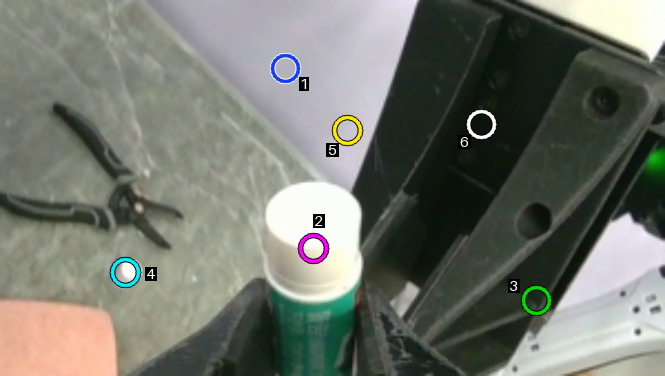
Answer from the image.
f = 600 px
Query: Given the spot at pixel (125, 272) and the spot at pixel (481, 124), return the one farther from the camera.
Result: the spot at pixel (125, 272)
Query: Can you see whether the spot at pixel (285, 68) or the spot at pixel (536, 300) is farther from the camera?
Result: the spot at pixel (285, 68)
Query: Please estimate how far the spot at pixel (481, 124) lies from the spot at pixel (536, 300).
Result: around 5.4 cm
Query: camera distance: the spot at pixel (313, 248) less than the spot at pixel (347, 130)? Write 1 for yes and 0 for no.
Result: 1
